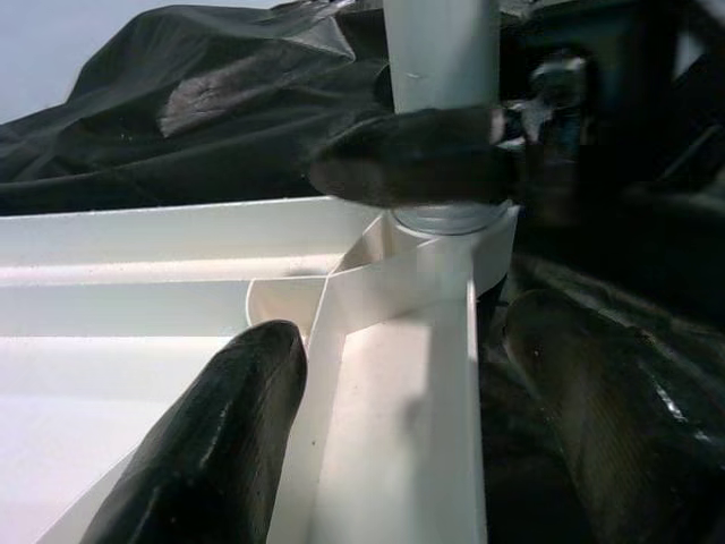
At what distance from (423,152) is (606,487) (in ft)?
0.28

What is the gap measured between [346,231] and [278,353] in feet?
0.38

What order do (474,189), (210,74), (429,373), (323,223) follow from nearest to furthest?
1. (474,189)
2. (429,373)
3. (323,223)
4. (210,74)

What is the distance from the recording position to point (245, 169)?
0.27 metres

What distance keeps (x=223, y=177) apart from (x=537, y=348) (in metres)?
0.22

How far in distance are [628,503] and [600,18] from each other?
103 millimetres

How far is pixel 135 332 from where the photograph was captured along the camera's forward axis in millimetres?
192

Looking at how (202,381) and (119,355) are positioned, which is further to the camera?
(119,355)

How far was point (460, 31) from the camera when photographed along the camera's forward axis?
0.13m

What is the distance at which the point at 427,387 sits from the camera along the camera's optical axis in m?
0.15

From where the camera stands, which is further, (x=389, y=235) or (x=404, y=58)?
(x=389, y=235)

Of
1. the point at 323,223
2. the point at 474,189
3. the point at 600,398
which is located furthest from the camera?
the point at 323,223

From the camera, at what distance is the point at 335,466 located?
0.14 meters

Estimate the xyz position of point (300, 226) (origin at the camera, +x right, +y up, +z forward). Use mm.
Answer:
(-29, 21, 197)

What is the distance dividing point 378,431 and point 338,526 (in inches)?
1.15

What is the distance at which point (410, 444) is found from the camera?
137 mm

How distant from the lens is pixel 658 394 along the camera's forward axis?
0.06 m

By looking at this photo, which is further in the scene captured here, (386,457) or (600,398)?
(386,457)

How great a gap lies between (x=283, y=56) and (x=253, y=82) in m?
0.05

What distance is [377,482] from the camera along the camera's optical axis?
13.1cm

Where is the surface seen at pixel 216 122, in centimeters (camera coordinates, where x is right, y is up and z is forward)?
(-10.3, 10.4, 31.5)

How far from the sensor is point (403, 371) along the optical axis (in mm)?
157

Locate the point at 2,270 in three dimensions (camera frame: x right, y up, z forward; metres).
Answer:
(-0.185, 0.003, 0.234)
